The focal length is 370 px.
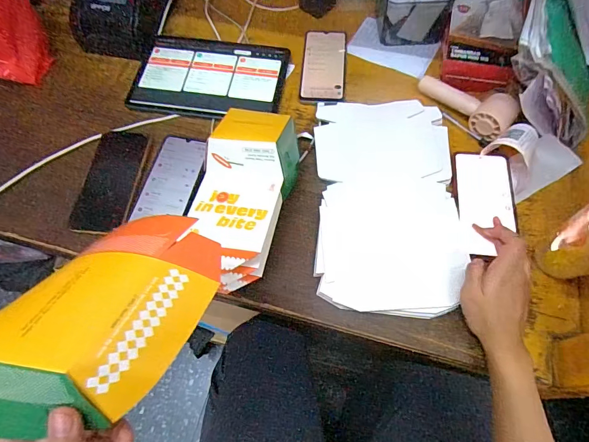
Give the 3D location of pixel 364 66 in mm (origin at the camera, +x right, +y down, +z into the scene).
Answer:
(122, -268, 646)

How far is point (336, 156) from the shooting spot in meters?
0.553

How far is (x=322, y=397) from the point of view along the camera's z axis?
0.572 meters

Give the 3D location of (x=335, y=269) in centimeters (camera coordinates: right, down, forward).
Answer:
(5.2, 6.2, 47.8)

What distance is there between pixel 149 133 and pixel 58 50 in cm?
27.0

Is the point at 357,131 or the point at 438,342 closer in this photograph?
the point at 438,342

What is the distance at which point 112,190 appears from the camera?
599 millimetres

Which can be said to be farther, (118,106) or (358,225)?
(118,106)

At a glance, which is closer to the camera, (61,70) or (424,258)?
(424,258)

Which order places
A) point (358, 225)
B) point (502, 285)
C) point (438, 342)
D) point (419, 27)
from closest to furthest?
point (502, 285)
point (438, 342)
point (358, 225)
point (419, 27)

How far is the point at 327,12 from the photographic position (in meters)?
0.697

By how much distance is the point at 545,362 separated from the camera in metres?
0.430

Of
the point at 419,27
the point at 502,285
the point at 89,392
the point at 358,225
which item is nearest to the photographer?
the point at 89,392

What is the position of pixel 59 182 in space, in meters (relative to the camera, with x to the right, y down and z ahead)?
(-0.355, -0.058, 0.563)

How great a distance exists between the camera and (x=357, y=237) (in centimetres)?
50.4

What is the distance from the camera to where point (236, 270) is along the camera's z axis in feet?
1.444

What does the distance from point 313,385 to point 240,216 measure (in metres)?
0.304

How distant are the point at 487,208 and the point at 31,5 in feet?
2.639

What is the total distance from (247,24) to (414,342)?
0.613m

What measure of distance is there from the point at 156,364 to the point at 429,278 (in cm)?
35.4

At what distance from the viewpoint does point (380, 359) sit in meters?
0.588

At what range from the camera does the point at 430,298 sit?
0.457 metres

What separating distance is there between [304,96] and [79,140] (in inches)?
14.42
